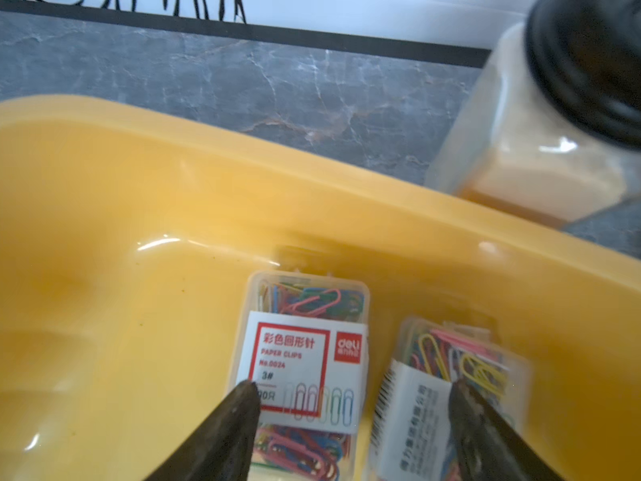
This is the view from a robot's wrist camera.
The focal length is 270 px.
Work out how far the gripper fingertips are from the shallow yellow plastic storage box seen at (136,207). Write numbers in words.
four inches

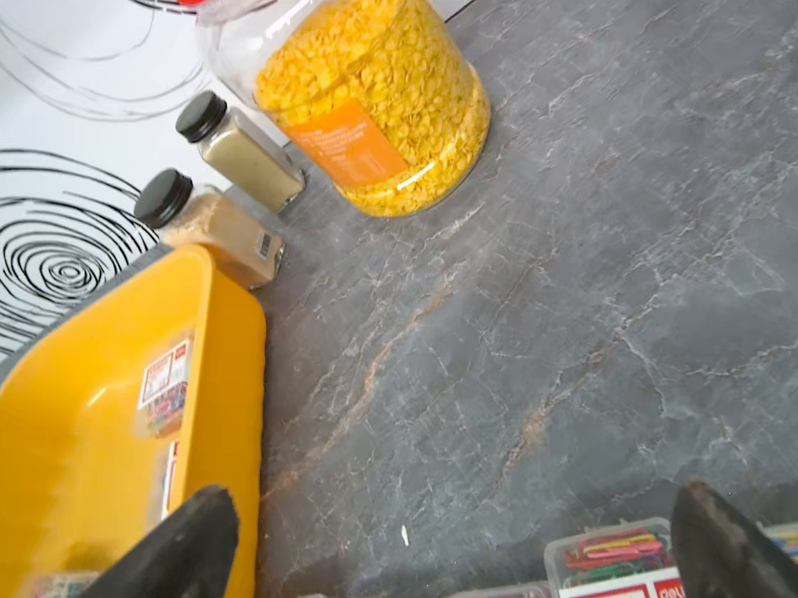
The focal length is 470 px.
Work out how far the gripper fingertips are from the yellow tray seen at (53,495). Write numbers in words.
eighteen inches

